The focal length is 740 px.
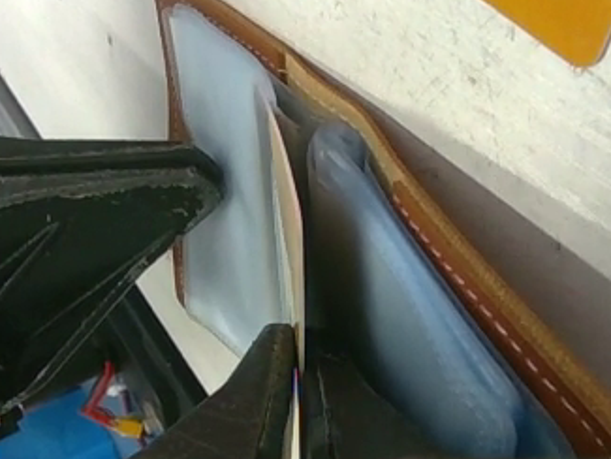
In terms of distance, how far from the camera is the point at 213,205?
0.182 meters

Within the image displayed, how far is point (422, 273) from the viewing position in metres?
0.108

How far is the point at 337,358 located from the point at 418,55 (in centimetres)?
5.0

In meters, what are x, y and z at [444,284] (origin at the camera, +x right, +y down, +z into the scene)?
(0.020, 0.008, 0.107)

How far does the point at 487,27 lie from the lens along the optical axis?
0.300 ft

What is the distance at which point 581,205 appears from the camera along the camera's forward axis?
0.089 m

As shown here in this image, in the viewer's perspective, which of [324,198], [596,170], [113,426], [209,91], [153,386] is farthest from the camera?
[113,426]

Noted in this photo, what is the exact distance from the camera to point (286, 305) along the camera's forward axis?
0.546 ft

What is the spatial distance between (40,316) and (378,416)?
0.396ft

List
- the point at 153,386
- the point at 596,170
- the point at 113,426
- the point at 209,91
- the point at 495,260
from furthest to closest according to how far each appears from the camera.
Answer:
the point at 113,426 > the point at 153,386 > the point at 209,91 > the point at 495,260 > the point at 596,170

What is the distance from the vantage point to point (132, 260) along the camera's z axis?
0.601 feet

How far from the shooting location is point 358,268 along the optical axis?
125 mm

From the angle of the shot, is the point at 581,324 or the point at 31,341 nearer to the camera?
the point at 581,324

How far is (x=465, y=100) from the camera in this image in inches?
3.94

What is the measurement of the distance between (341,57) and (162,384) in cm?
28.2

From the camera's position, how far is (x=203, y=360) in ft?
0.993

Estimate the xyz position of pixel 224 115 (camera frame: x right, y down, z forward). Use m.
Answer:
(-0.018, -0.026, 0.168)

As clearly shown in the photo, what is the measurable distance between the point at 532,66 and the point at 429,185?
31mm

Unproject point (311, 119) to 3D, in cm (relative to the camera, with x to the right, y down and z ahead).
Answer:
(0.1, -2.0, 13.8)

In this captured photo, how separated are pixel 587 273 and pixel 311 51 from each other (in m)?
0.064

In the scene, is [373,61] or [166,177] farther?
[166,177]
